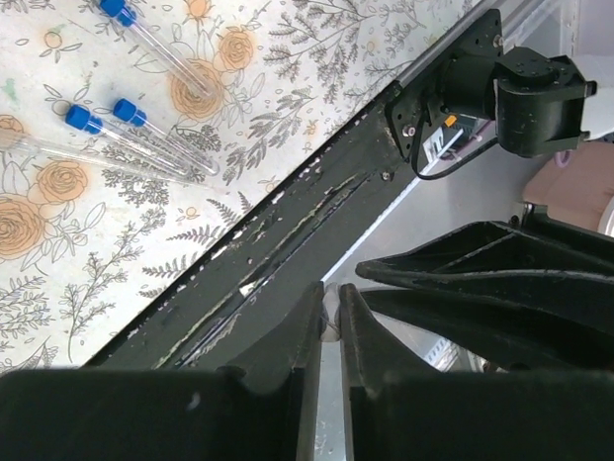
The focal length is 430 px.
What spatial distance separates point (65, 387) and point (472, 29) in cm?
52.4

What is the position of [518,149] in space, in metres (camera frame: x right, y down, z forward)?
(0.205, -0.078, 0.395)

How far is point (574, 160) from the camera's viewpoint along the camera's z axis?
677 mm

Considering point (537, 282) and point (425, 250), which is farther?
point (425, 250)

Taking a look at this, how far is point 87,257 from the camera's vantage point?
0.998 ft

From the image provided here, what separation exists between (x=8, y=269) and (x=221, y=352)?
193mm

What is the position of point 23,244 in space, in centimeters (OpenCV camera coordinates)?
(-17.7, 0.9, 27.7)

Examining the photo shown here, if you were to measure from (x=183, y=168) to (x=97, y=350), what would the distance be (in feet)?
0.507

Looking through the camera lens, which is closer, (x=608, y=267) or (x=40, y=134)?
(x=608, y=267)

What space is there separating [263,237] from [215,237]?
0.049 meters

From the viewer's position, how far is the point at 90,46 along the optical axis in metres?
0.258

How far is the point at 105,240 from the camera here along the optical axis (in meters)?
0.307

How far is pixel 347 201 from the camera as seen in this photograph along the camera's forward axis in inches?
17.45

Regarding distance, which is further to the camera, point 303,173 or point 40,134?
point 303,173

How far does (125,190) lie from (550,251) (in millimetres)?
266

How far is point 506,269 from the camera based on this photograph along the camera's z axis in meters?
0.181

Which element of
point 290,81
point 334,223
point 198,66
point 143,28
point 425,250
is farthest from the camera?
point 334,223

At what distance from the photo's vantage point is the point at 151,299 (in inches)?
13.70

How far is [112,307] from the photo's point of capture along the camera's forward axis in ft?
1.082

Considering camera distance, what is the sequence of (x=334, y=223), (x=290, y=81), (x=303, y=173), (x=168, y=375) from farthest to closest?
(x=334, y=223)
(x=303, y=173)
(x=290, y=81)
(x=168, y=375)

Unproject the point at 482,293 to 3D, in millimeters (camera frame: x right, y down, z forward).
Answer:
(76, 27, 176)

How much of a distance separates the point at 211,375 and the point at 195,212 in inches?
12.58

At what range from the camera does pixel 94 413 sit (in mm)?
33
